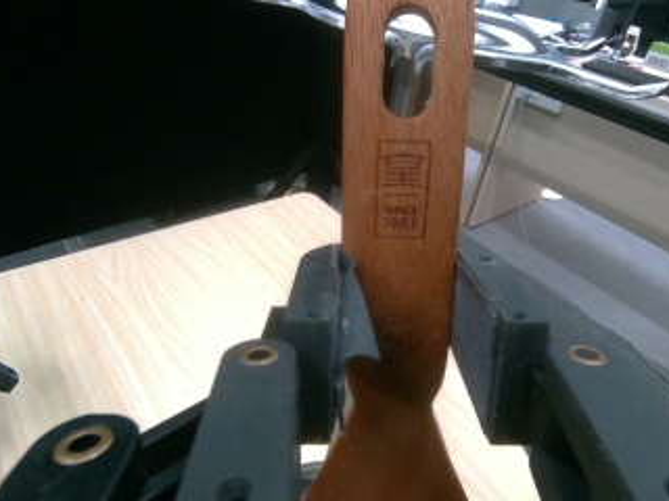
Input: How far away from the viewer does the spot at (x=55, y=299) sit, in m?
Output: 0.535 m
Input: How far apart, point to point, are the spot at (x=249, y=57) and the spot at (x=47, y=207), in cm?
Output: 47.5 cm
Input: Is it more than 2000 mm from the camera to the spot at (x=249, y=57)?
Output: No
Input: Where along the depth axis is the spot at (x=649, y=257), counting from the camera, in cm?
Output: 170.3 cm
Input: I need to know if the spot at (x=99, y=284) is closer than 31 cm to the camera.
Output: No
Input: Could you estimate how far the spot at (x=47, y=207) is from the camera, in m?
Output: 0.787 m
